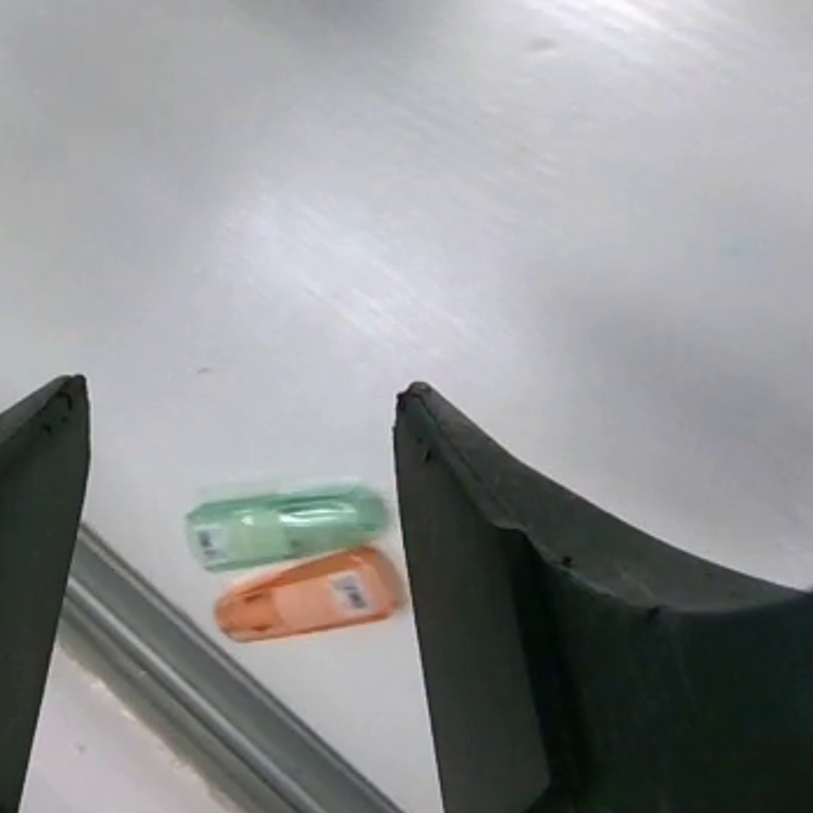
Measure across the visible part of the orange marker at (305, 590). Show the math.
Actual span: about 2.6 cm
Edges: (300, 564), (313, 631)
Apparent span = sqrt((313 - 300)^2 + (631 - 564)^2) = 68 px
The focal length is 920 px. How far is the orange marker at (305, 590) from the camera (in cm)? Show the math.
Distance from the camera = focal length * actual span / apparent span = 920 * 2.6 / 68 = 35.2 cm
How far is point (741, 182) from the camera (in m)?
0.252
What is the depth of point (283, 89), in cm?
31.7
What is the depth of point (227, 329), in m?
0.353
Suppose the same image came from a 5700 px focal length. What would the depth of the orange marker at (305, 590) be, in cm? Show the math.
Distance from the camera = focal length * actual span / apparent span = 5700 * 2.6 / 68 = 217.9 cm
